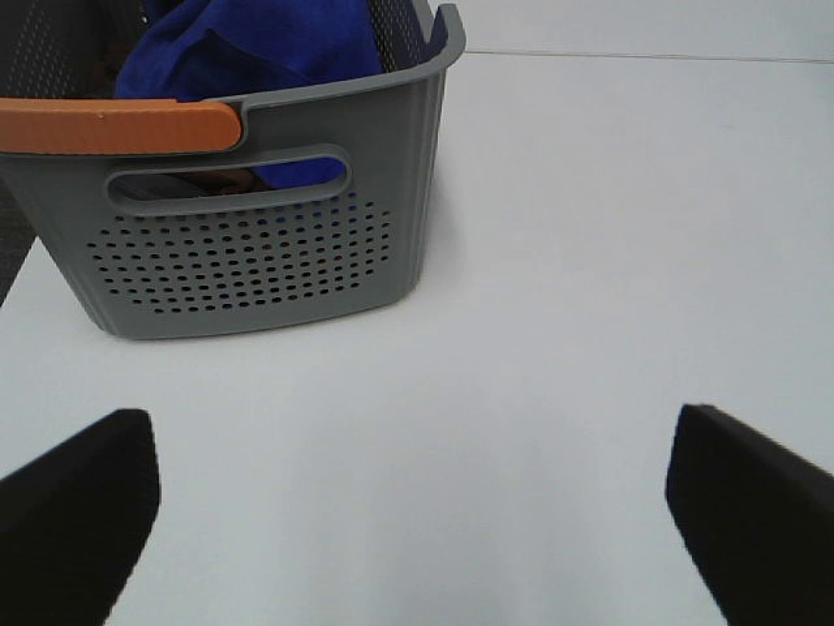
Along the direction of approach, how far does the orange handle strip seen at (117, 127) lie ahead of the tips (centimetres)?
19.9

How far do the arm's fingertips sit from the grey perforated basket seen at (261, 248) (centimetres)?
27.9

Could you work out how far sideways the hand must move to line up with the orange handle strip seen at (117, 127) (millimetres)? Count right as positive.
-131

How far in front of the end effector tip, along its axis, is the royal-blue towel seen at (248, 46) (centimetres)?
38.5

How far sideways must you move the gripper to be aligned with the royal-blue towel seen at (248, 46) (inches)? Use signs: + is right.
-4.4

